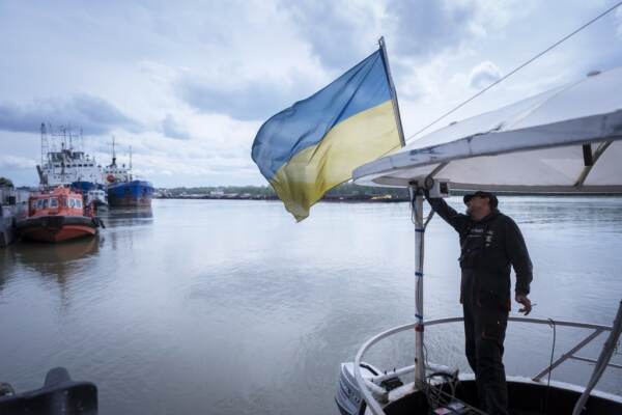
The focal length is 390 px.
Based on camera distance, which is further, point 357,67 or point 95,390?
point 357,67

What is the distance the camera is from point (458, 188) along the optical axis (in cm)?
499

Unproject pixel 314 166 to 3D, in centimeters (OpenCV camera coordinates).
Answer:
(4, -48, 461)

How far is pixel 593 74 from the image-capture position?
2.79m

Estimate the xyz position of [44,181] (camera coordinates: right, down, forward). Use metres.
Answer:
(-42.00, -4.16, 61.28)

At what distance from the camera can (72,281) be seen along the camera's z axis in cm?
1430

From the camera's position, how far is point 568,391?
12.6ft

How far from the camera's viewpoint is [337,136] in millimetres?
4699

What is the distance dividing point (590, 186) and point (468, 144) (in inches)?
113

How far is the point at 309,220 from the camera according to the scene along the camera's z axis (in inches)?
1721

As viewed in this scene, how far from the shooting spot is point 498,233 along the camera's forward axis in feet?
11.5

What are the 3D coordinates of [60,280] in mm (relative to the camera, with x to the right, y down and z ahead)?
(-9309, 2718, 14484)

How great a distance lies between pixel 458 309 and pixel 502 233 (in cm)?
773

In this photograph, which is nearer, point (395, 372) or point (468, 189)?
point (395, 372)

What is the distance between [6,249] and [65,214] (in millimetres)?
3666

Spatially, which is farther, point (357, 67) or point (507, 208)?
point (507, 208)

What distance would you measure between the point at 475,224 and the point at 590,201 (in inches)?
3673

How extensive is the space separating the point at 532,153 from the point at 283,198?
2661 millimetres

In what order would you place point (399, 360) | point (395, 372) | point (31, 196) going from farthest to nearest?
point (31, 196), point (399, 360), point (395, 372)

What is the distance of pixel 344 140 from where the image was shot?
15.5 feet

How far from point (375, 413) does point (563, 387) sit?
2583mm

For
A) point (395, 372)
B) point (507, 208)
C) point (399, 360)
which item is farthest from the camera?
point (507, 208)

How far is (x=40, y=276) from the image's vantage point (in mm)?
15305
